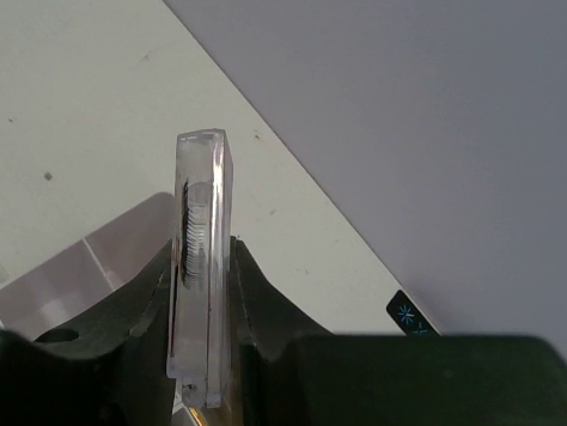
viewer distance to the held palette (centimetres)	11.6
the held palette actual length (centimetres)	6.9
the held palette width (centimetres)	1.4
